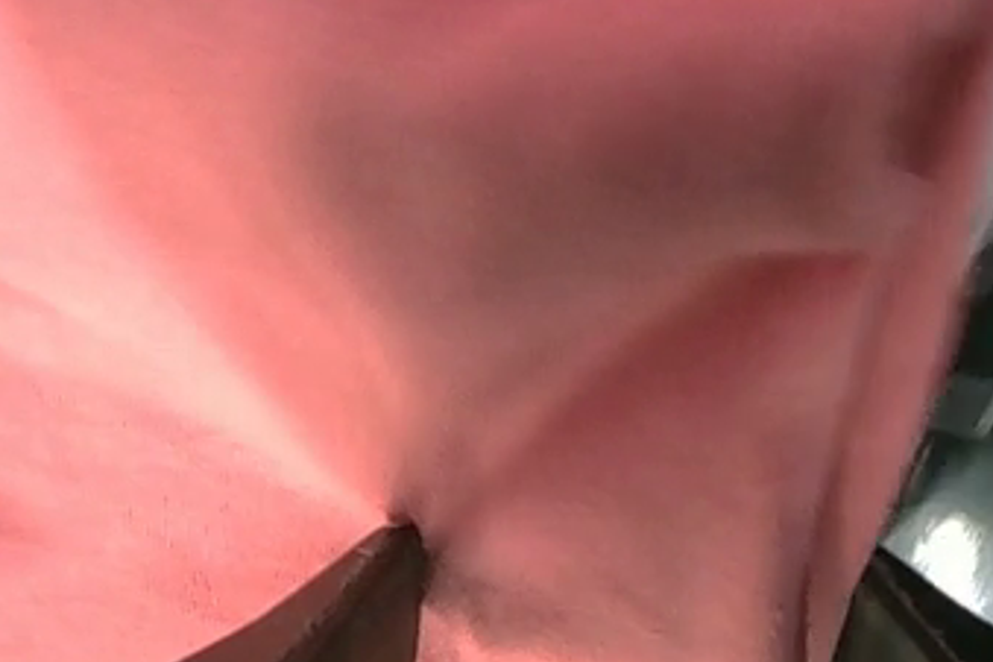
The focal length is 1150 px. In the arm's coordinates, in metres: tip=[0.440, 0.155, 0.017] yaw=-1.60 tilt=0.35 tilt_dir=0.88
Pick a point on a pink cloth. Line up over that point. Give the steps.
Pink cloth: at (224, 162)
Spot straight below the gripper: (616, 557)
Offset right in the picture ~ -0.041 m
Offset up in the picture ~ 0.053 m
Picture right, in the arm's axes = (cos(yaw), sin(yaw)) = (cos(-1.60), sin(-1.60)) = (-0.029, -1.000)
Picture up, in the arm's axes = (-sin(yaw), cos(yaw)) = (1.000, -0.029)
Move = offset right * picture right + offset up * picture up = -0.041 * (-0.029, -1.000) + 0.053 * (1.000, -0.029) = (0.054, 0.039) m
New position = tip + move = (0.440, 0.155) + (0.054, 0.039) = (0.494, 0.194) m
Distance to move = sqrt(0.054**2 + 0.039**2) = 0.067 m
Lined up to begin with (within 0.02 m)? 0.067 >= 0.02, so no
